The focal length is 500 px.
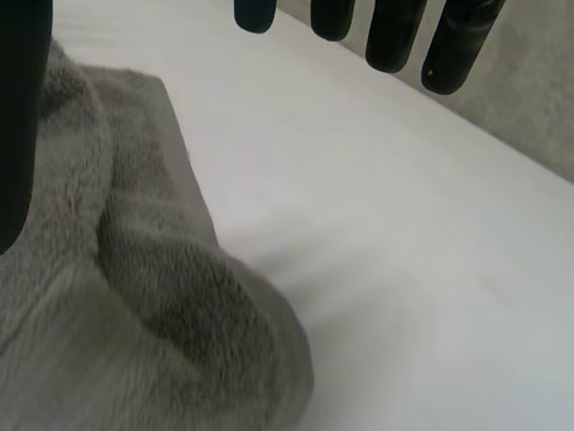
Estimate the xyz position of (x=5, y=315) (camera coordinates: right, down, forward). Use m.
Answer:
(-0.079, 0.028, 0.134)

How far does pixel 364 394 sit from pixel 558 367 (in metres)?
0.14

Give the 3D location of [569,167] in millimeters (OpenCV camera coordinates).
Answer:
(331, -58, 614)

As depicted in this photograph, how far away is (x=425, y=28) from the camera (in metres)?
0.68

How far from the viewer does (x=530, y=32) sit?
0.60 meters

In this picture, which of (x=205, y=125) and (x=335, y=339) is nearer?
(x=335, y=339)

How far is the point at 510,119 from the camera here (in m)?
0.64

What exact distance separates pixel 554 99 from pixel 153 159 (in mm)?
515

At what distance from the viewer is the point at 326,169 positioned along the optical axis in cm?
38.6

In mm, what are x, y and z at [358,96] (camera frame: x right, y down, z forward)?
(80, -136, 570)

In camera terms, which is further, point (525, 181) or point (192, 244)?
point (525, 181)

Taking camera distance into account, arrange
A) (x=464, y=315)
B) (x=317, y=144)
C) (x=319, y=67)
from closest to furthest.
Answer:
(x=464, y=315)
(x=317, y=144)
(x=319, y=67)

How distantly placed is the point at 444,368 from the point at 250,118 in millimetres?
244

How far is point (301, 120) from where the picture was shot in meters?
0.45

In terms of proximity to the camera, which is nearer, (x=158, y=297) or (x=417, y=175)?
(x=158, y=297)

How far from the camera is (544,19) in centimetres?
59.2

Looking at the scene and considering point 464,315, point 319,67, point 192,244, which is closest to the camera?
point 192,244

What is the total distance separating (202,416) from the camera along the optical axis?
0.506 ft

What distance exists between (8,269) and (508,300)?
11.82 inches

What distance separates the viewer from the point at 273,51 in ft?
1.97

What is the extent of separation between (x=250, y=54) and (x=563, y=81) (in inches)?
14.28

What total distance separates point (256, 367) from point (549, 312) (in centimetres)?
25.4

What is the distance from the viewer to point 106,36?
452 mm
